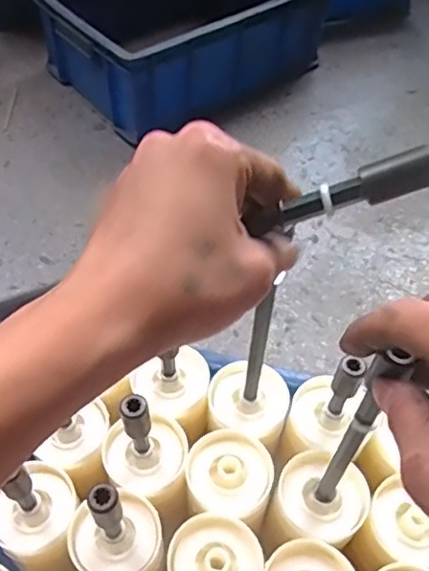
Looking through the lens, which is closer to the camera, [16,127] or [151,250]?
[151,250]

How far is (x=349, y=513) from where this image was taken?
399 millimetres

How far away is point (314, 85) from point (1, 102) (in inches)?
20.80

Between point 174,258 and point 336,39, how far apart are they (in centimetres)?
104.1

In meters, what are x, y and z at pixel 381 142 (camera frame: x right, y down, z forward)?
(0.255, -0.219, 0.937)

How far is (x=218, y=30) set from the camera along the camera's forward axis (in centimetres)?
86.4

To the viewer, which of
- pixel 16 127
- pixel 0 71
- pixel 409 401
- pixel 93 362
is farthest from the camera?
pixel 0 71

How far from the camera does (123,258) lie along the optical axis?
0.729ft

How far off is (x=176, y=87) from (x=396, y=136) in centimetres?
34.8

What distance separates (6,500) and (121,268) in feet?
0.834

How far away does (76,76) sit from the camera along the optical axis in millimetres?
947

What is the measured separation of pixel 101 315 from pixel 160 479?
0.785 feet

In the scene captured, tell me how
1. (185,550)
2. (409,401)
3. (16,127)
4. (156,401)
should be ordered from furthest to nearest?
(16,127) > (156,401) > (185,550) > (409,401)

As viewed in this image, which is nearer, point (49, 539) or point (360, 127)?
point (49, 539)

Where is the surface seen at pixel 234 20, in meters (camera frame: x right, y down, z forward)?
(0.028, -0.386, 0.883)

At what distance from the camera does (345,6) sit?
1.163 metres

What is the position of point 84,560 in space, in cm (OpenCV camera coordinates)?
(-8.4, 17.9, 37.8)

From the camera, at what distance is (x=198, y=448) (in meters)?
0.423

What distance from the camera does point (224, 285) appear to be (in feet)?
0.755

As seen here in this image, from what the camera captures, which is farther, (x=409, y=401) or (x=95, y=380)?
(x=409, y=401)

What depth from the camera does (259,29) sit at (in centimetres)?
91.9

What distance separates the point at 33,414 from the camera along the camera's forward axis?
19.6 cm

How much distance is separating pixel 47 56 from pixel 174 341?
0.946 m
